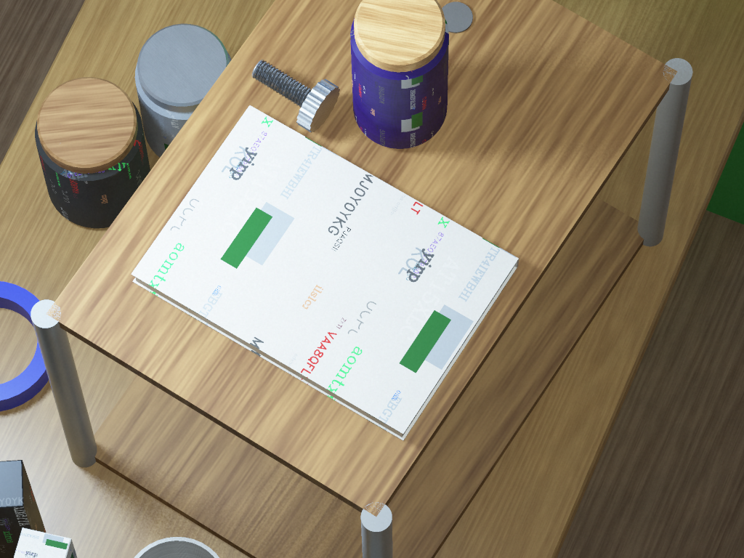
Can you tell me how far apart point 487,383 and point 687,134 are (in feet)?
0.911

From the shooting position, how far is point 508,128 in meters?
2.441

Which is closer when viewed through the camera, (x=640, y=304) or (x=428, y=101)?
(x=428, y=101)

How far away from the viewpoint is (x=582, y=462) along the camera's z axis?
2.670m

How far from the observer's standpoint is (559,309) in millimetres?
2706

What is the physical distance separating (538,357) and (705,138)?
0.792ft

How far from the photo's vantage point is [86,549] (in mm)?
2647

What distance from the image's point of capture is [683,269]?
133.03 inches

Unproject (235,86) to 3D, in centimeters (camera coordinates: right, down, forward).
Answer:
(-10.0, -14.0, 245.6)

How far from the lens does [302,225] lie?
2.398 metres

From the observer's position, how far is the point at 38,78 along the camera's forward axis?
3.465 metres

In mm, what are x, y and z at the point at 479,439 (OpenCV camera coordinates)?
(85, 127, 2665)

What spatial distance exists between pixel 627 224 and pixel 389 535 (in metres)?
0.481

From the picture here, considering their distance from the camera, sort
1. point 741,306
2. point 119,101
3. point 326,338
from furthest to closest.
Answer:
point 741,306 > point 119,101 > point 326,338

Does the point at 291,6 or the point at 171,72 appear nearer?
the point at 291,6

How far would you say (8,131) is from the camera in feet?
11.296

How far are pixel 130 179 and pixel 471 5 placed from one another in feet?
1.170
